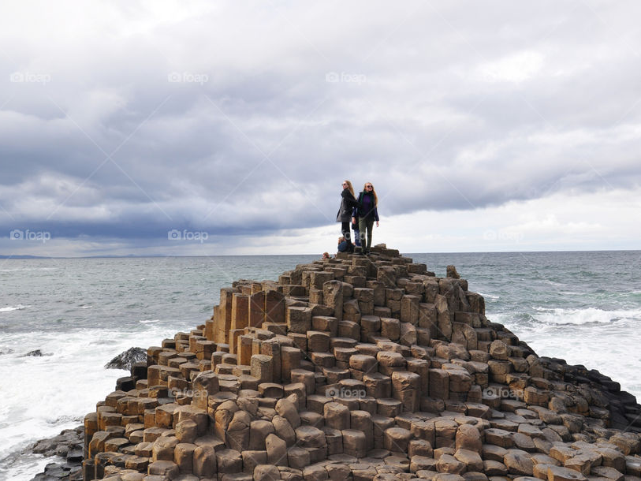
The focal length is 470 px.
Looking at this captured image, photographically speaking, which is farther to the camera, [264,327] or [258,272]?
[258,272]

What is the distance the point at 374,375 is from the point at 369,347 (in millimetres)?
597

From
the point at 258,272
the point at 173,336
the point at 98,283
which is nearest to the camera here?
the point at 173,336

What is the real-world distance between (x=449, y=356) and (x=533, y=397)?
172cm

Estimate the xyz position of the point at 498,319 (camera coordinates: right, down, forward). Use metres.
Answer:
(10.80, 4.82, 28.49)

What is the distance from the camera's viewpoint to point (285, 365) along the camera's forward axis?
8076mm

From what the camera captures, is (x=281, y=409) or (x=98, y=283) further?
(x=98, y=283)

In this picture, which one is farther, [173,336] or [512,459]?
[173,336]

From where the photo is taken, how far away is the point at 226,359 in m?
8.83

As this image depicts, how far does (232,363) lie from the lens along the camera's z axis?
28.9 ft

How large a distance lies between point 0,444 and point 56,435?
3.96 ft

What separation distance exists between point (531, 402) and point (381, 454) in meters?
3.64

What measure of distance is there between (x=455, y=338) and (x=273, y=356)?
419 centimetres

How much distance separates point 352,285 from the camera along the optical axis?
9831 mm

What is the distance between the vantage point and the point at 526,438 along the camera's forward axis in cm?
757

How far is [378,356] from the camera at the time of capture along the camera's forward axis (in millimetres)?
8377

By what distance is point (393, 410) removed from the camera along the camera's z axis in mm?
7764

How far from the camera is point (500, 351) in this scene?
31.9ft

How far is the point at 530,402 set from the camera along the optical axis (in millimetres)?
9032

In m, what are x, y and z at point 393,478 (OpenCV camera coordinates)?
(1.00, 3.24, 6.43)

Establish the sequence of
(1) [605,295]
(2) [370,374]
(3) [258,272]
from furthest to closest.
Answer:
(3) [258,272] > (1) [605,295] > (2) [370,374]

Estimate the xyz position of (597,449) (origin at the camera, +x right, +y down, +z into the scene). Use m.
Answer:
(4.39, 3.31, 7.42)

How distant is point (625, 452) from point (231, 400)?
22.1 ft
